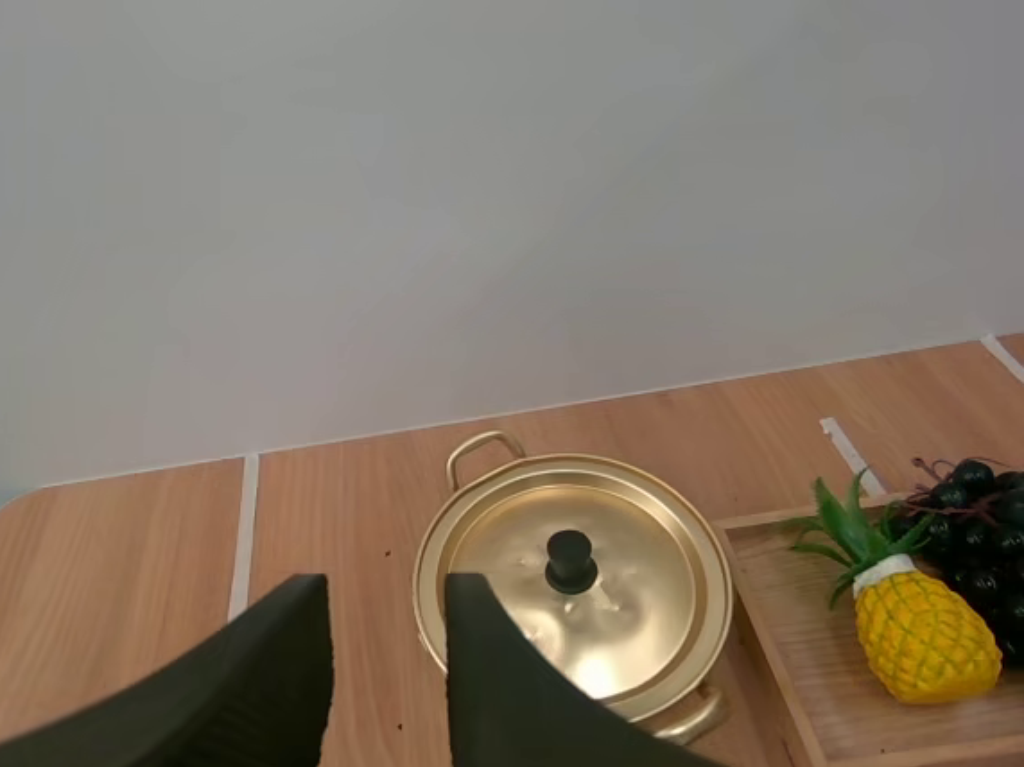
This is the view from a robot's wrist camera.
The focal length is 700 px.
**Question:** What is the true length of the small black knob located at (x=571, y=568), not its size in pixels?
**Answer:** 3.4 cm.

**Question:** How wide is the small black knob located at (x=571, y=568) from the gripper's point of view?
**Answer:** 2.4 cm.

